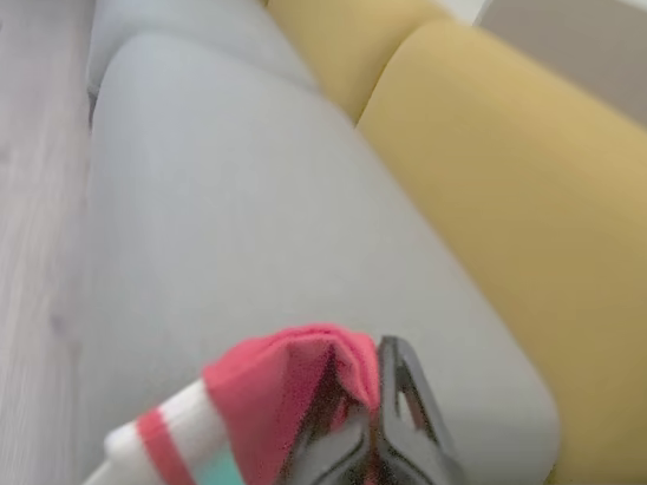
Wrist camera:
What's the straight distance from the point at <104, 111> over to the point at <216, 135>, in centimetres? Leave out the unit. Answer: 37.2
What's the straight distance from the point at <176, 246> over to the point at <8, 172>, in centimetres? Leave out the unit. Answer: 78.3
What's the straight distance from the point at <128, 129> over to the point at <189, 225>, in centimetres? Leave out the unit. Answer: 37.5
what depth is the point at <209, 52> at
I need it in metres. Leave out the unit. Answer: 1.360
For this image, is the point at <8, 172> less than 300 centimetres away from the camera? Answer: Yes.
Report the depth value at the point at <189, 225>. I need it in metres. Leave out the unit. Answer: 0.728
